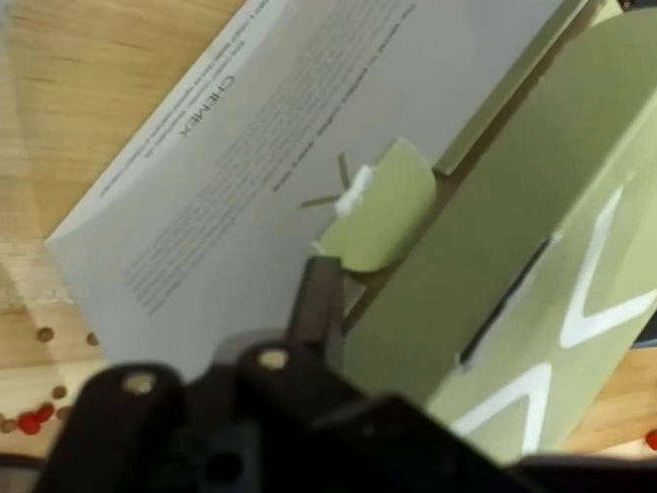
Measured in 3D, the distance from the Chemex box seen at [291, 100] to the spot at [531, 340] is 11 cm.
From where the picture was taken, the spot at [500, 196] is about 16 cm away.
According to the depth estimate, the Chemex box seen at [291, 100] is 23 cm from the camera.
